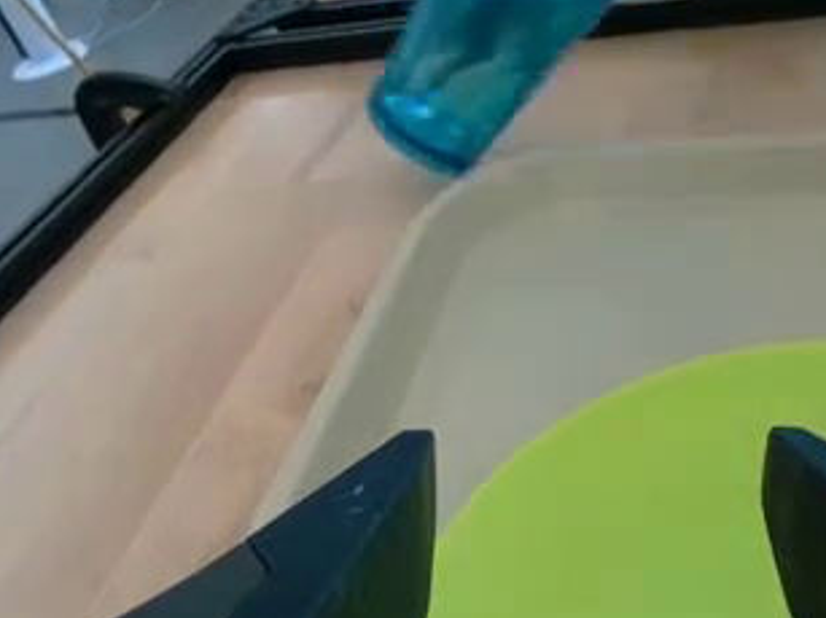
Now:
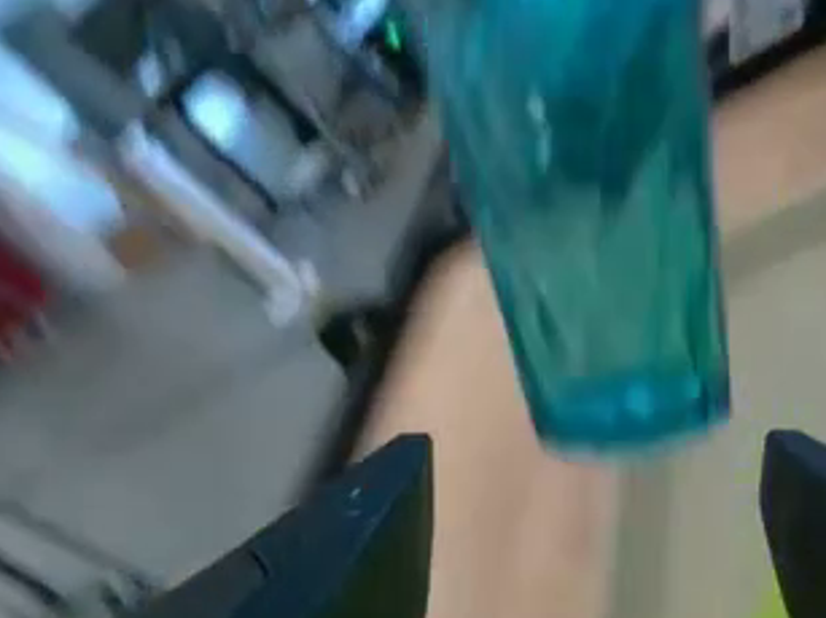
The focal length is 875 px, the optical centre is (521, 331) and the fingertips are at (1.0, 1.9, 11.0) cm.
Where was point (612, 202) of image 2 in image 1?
[466, 60]
